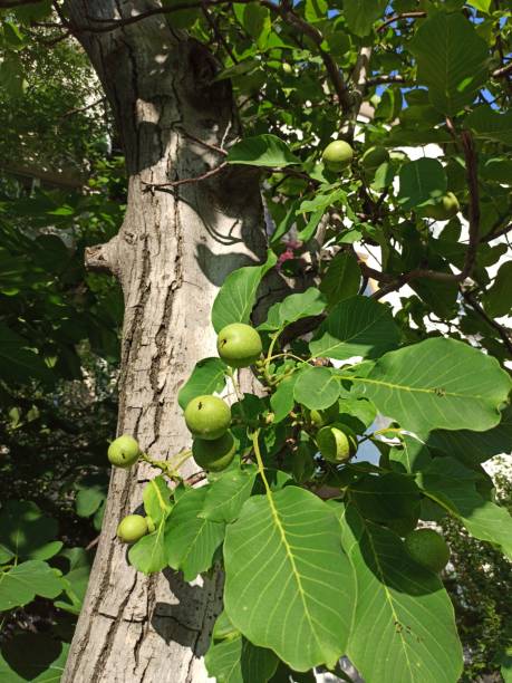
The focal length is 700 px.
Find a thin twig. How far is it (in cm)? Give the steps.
Location: (185, 179)
Edge pixels: (144, 190), (226, 165)
Apparent size = sqrt((226 - 144)**2 + (190 - 165)**2) = 86 px
Real size ~ 12.1 cm
Distance from the camera = focal length * real size / apparent size = 700 * 12.1 / 86 = 98.5 cm
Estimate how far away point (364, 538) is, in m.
0.602
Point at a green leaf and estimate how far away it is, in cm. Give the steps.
Location: (289, 578)
Edge pixels: (269, 491), (309, 667)
Apparent size = sqrt((309 - 269)**2 + (667 - 491)**2) = 180 px
Real size ~ 13.8 cm
Distance from the camera = focal length * real size / apparent size = 700 * 13.8 / 180 = 53.7 cm
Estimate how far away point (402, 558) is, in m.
0.586
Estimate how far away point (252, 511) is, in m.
0.588
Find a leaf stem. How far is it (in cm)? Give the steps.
Location: (259, 459)
Edge pixels: (253, 431), (267, 492)
Apparent size = sqrt((267 - 253)**2 + (492 - 431)**2) = 63 px
Real size ~ 5.9 cm
Distance from the camera = focal length * real size / apparent size = 700 * 5.9 / 63 = 65.6 cm
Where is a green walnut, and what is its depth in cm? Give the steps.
Location: (208, 416)
Edge pixels: (185, 409), (229, 425)
Apparent size = sqrt((229 - 185)**2 + (425 - 409)**2) = 47 px
Real size ~ 4.1 cm
Distance from the camera = focal length * real size / apparent size = 700 * 4.1 / 47 = 61.1 cm
